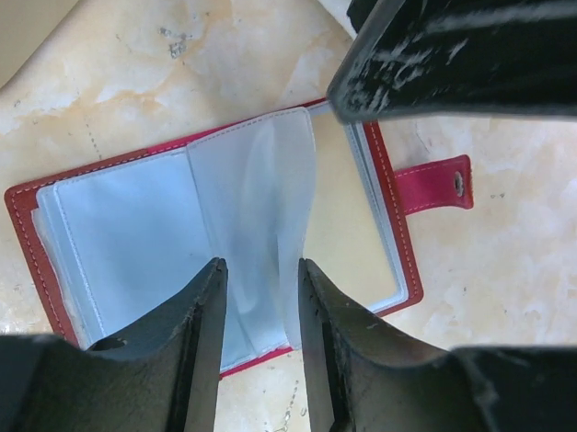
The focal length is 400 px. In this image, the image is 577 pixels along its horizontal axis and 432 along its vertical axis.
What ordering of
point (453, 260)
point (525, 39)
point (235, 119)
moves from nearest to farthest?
point (525, 39) < point (235, 119) < point (453, 260)

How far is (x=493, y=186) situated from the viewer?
0.204m

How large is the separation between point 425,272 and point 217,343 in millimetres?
120

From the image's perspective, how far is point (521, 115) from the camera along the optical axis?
0.295ft

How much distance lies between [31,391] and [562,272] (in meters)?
0.248

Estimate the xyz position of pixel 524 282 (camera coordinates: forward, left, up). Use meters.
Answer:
(0.210, -0.120, -0.034)

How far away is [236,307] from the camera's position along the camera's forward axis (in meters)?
0.166

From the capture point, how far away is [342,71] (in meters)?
0.103

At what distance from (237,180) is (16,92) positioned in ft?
0.313

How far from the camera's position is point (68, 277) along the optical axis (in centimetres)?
14.9

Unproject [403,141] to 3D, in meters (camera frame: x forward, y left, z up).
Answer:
(0.191, -0.054, 0.035)

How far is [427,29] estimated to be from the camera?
0.289 feet

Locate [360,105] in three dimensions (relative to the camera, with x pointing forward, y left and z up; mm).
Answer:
(107, -19, 29)

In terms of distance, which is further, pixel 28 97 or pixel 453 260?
pixel 453 260

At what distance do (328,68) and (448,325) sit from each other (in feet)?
0.449

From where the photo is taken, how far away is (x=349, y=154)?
0.175m

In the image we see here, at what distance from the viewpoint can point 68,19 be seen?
154 millimetres

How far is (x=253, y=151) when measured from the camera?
16.3 centimetres

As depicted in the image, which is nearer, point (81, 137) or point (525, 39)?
point (525, 39)

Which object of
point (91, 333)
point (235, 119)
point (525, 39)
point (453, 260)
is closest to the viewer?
point (525, 39)

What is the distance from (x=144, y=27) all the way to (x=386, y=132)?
0.116m

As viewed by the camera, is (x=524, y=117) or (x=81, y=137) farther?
(x=81, y=137)
